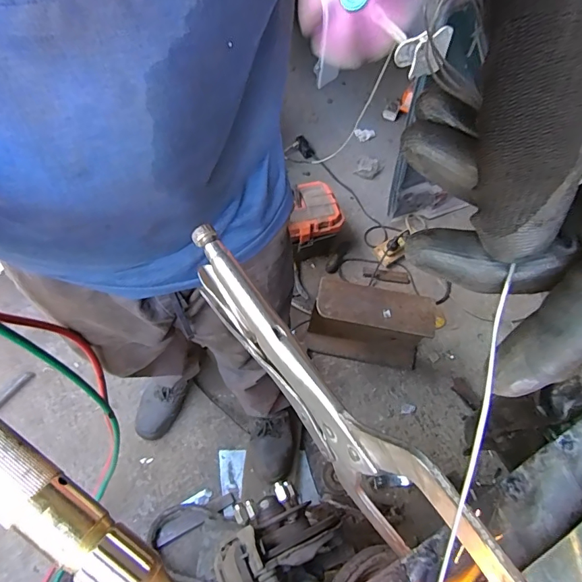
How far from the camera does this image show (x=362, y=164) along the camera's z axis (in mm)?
1775

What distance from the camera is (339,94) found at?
1981 millimetres

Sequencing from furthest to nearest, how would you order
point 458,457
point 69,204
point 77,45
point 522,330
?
point 458,457
point 69,204
point 77,45
point 522,330

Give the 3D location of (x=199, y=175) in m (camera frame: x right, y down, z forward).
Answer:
(-0.070, -0.087, 0.322)

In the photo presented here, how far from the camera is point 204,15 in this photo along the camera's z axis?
215mm

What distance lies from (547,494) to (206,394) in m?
1.109

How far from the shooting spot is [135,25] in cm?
19.8

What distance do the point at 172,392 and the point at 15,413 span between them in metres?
0.494

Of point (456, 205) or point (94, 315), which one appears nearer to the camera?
point (94, 315)

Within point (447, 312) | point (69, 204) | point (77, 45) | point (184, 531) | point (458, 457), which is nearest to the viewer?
point (77, 45)

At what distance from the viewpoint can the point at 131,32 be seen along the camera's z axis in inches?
7.84

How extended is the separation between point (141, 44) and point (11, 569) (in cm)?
129.5

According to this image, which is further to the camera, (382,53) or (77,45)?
(382,53)

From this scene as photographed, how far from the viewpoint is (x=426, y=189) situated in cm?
159.2

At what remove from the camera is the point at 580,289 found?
0.119 m

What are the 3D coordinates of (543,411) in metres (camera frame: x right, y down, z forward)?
(0.282, 0.135, 0.476)

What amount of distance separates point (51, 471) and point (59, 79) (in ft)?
0.608

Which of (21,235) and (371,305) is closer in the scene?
(21,235)

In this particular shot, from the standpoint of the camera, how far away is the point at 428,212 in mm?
1657

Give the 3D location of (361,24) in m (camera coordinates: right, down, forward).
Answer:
(0.177, -0.668, 1.108)

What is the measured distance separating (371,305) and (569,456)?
0.903 metres

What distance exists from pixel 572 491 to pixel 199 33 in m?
0.334

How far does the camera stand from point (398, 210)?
161.1cm
